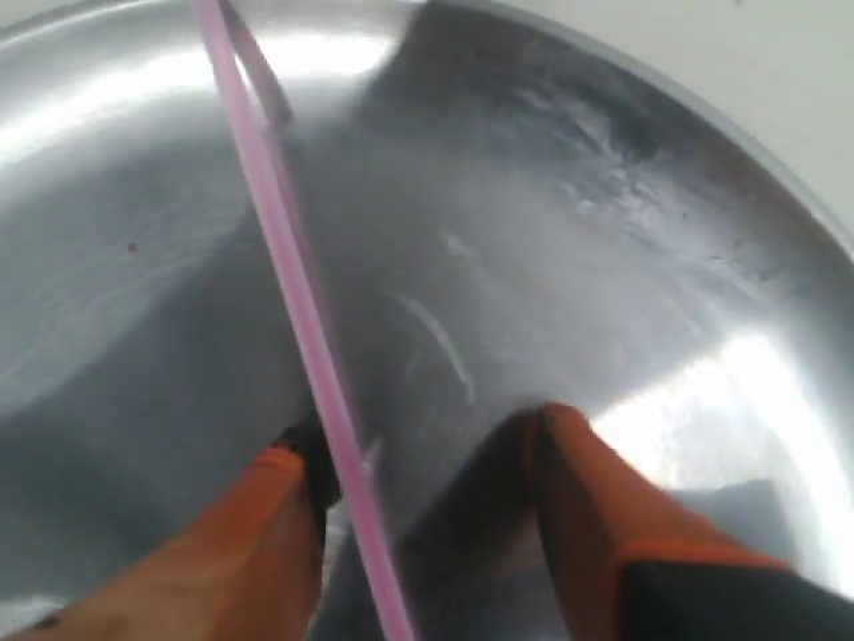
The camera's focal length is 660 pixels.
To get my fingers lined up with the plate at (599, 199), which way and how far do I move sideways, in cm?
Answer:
right: 3.5cm
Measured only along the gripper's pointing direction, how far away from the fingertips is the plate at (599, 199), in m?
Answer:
0.027m
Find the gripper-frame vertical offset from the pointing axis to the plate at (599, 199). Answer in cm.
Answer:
up: 4.4cm
